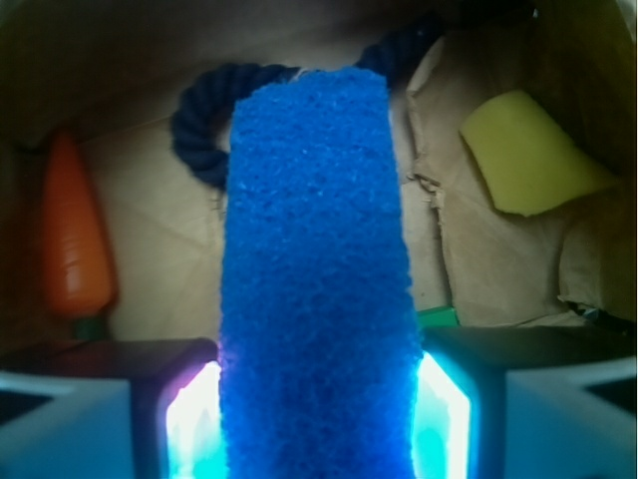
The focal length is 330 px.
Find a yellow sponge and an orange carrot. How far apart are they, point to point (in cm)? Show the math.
Yellow sponge: at (527, 156), depth ~ 13.2 cm
Orange carrot: at (72, 235), depth ~ 15.3 cm
Difference in the image plane ~ 20.8 cm
Depth difference = 15.3 - 13.2 = 2.1 cm
Distance = sqrt(difference in the image plane**2 + depth difference**2) = sqrt(20.8**2 + 2.1**2) = 20.9 cm
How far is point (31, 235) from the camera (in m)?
0.150
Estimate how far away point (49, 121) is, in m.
0.149
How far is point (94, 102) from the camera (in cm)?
15.9
